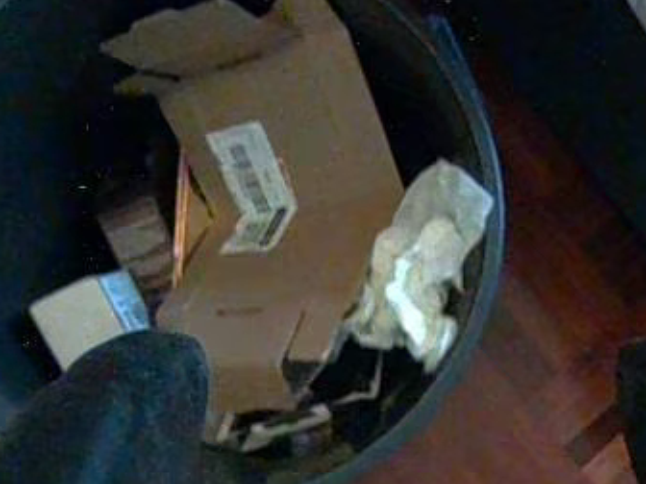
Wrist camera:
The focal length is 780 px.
camera depth of the small white carton at (87,312) - 44.7 centimeters
measured distance the small white carton at (87,312) to the crumpled white wrapper at (422,262) - 19.3 centimeters
est. distance point (225,127) to the flattened cardboard box at (268,225) - 7.3 centimeters
